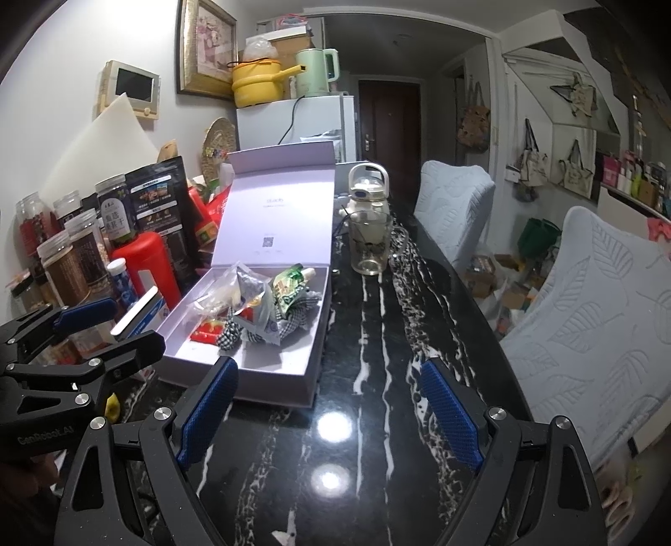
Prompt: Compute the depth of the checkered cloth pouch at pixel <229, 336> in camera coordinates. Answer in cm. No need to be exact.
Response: 33cm.

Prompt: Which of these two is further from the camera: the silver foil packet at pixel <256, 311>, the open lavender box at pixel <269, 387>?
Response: The silver foil packet.

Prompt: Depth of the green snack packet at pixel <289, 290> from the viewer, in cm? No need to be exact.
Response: 35cm.

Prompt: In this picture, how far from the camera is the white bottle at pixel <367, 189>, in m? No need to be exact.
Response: 0.53m.

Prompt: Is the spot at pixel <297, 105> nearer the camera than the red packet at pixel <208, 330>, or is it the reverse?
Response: The red packet at pixel <208, 330>.

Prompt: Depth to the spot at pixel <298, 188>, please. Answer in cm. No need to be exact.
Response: 47cm.

